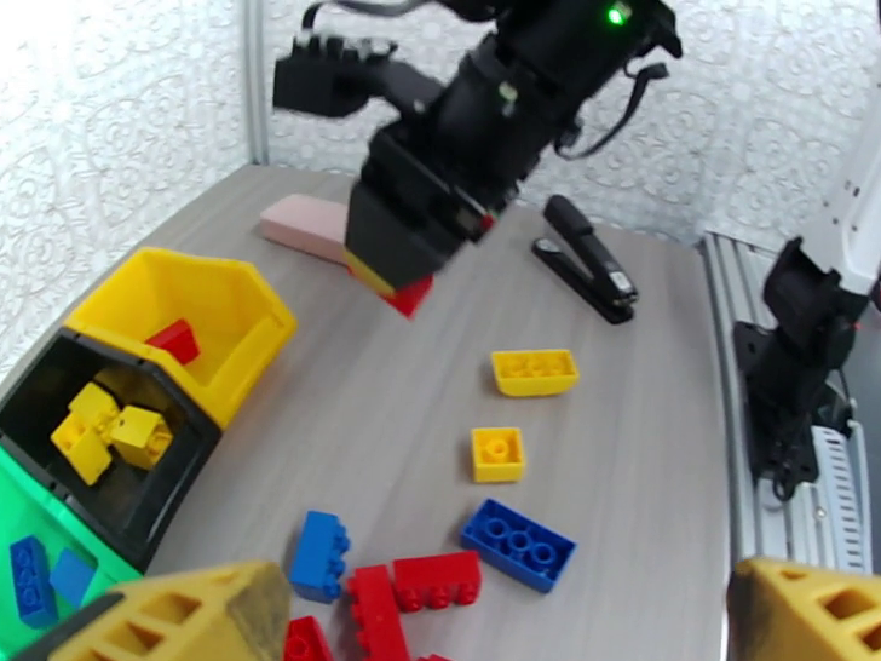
(1) I want a half-size crop that excludes the yellow bin located at (239, 320). Which half do I discard, left or right?
Solution: left
(2) Which side, right or left, should the arm veer to avoid clipping the yellow bin located at (239, 320)?
Solution: right
